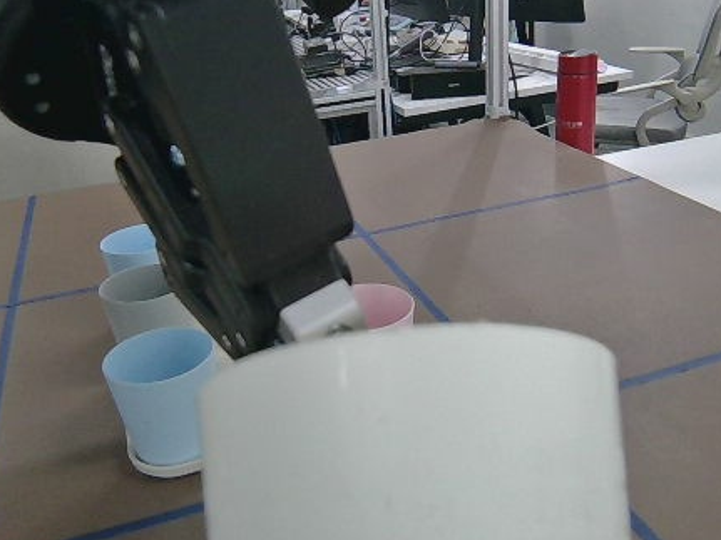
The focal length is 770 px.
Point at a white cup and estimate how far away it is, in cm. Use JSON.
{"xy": [417, 490], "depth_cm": 14.7}
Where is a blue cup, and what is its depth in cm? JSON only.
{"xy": [141, 387], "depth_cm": 50.5}
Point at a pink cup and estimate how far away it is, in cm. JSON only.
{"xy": [387, 306], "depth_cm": 60.8}
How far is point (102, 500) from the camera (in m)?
0.533
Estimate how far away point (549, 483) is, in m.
0.153
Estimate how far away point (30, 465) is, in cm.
57.3
